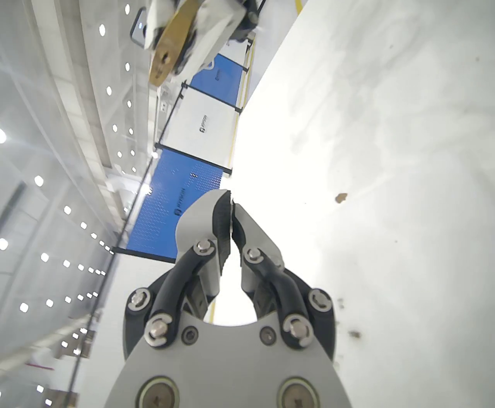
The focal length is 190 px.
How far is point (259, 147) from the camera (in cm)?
45.2
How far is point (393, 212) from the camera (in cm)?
14.3
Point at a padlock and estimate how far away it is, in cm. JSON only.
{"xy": [170, 51], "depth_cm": 9.7}
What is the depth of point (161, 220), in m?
2.21
